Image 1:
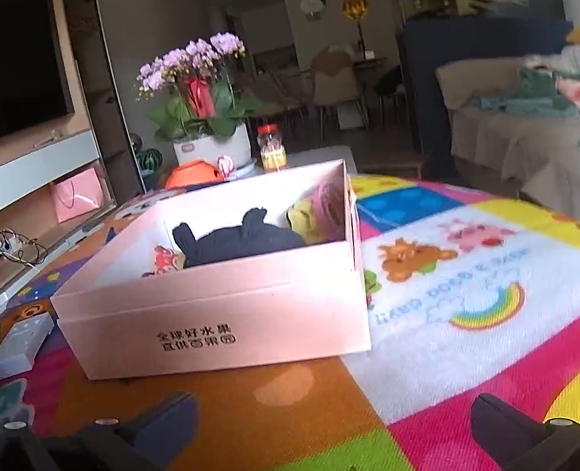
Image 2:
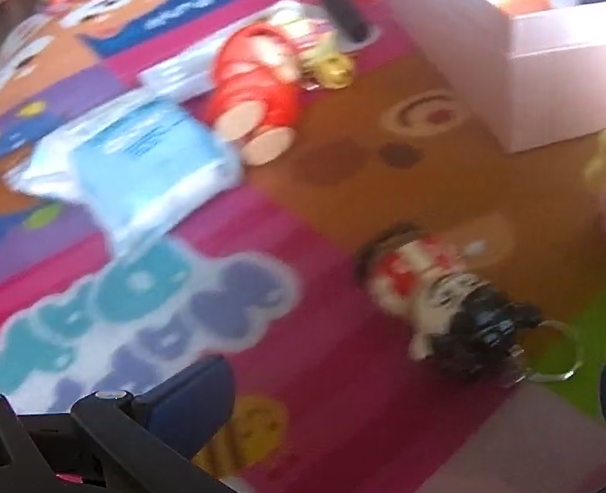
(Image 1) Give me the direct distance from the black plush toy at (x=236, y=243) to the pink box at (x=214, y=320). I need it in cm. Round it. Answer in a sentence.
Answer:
Going straight from the black plush toy at (x=236, y=243) to the pink box at (x=214, y=320) covers 5 cm.
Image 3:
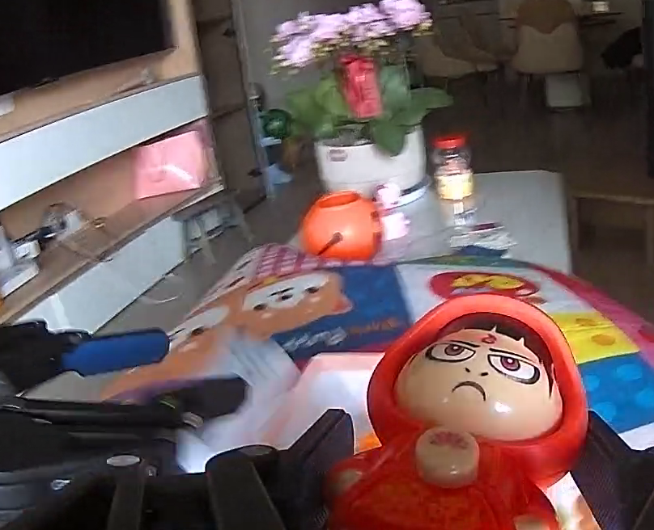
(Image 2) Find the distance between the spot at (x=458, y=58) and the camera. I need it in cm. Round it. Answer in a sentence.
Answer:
The scene depth at the spot at (x=458, y=58) is 28 cm.
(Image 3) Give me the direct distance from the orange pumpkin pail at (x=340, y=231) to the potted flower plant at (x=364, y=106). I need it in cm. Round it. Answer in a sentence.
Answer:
From the orange pumpkin pail at (x=340, y=231) to the potted flower plant at (x=364, y=106) it is 43 cm.
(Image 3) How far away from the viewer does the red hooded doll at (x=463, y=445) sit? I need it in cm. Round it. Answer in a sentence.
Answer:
The distance from the camera to the red hooded doll at (x=463, y=445) is 9 cm.
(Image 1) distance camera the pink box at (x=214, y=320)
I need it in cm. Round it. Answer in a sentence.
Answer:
The camera sees the pink box at (x=214, y=320) at a depth of 23 cm.
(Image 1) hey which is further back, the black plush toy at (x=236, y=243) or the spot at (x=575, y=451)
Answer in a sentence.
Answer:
Between the spot at (x=575, y=451) and the black plush toy at (x=236, y=243), the one that lies farther from the camera is the black plush toy at (x=236, y=243).
